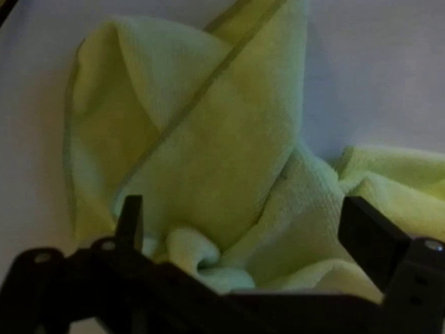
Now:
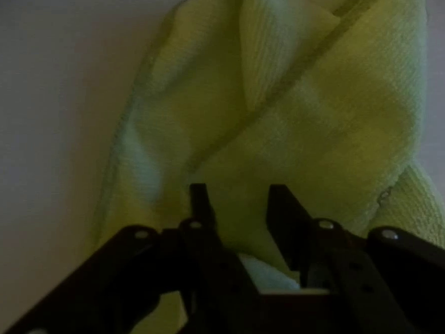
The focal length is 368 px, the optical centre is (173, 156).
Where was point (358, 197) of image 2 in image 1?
[271, 135]
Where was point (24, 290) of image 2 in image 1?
[71, 246]
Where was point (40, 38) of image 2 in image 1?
[32, 78]
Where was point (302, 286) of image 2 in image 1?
on the gripper
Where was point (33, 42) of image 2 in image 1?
[28, 82]
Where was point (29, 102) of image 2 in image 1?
[37, 122]
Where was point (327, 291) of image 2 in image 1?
on the gripper
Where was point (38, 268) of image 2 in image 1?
[75, 230]
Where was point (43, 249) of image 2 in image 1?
[74, 218]
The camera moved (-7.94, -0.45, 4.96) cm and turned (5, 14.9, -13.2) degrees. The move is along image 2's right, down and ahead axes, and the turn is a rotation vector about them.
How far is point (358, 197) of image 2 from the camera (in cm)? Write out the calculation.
In image 1: (271, 135)
Lens distortion: small
With the camera's turn undone = (271, 135) rotated by (-5, -14.9, 13.2) degrees = (172, 179)
Disparity in x = 172 - 358 = -186 px
Pixels from centre = 172 - 173 = -1 px
Depth = (focal length * move right - pixels from centre * move ahead) / disparity = (368 * (-7.94) - (-1) * 4.96) / (-186) = (-2921.92 - (-4.96)) / (-186) = -2916.96 / (-186) = 15.7 cm
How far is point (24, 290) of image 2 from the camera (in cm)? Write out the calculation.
In image 1: (71, 246)
Lens distortion: small
With the camera's turn undone = (71, 246) rotated by (-5, -14.9, 13.2) degrees = (-72, 253)
Disparity in x = -72 - 24 = -96 px
Pixels from centre = -72 - 173 = -245 px
Depth = (focal length * move right - pixels from centre * move ahead) / disparity = (368 * (-7.94) - (-245) * 4.96) / (-96) = (-2921.92 - (-1215.2)) / (-96) = -1706.72 / (-96) = 17.8 cm
